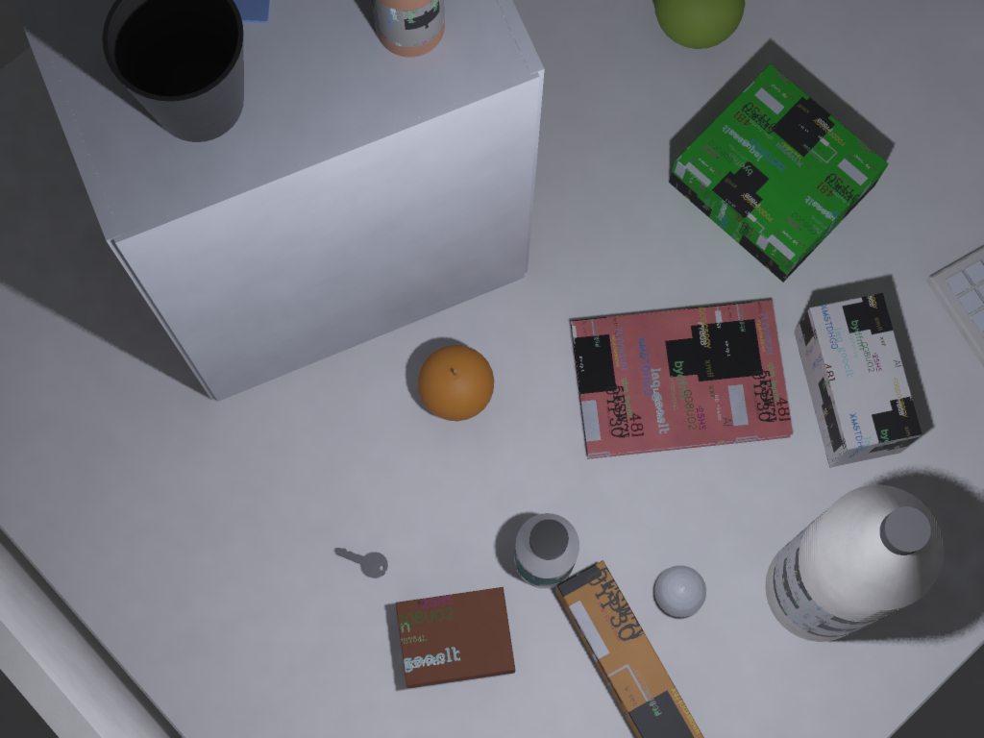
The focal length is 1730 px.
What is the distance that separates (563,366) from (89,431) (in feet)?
1.33

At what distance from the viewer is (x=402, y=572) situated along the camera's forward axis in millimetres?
1433

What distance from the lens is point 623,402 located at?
145.6 centimetres

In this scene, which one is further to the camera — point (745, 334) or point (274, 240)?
point (745, 334)

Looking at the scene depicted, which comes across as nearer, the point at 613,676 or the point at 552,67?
the point at 613,676

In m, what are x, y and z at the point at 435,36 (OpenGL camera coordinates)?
(-0.035, 0.207, -1.078)

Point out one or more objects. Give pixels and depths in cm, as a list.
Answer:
- bottle (546, 551): 132.8 cm

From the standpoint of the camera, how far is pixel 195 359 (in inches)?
52.60

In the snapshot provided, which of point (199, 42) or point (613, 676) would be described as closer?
point (199, 42)

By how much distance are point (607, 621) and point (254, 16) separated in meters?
0.57

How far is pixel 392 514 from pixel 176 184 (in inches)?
18.07

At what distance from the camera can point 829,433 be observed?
143.1 cm

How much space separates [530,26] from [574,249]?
8.41 inches

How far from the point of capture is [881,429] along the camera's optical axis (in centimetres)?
138.7

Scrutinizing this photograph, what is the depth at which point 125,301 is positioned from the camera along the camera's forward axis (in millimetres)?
1489

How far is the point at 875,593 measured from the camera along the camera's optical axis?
118.2cm

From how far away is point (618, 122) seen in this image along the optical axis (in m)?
1.53

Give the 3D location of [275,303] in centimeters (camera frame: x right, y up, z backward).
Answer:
(-16.1, 4.9, -128.7)
